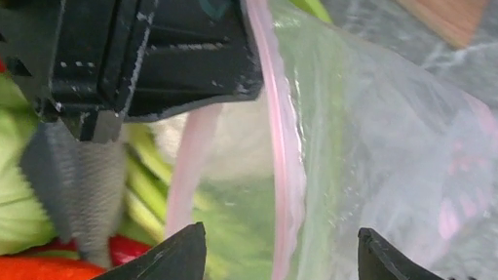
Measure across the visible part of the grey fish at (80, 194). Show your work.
True span ≈ 6.0 cm
Edges: (33, 189), (123, 199)
Apparent span = sqrt((123 - 33)^2 + (199 - 189)^2) = 91 px
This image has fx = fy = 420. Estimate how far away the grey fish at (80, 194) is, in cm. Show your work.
Distance from the camera = focal length * true span / apparent span = 420 * 6.0 / 91 = 27.7 cm
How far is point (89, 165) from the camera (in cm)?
27.0
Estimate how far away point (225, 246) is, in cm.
34.8
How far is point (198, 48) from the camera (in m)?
0.144
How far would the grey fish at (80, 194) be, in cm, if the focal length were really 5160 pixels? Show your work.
Distance from the camera = focal length * true span / apparent span = 5160 * 6.0 / 91 = 340.2 cm
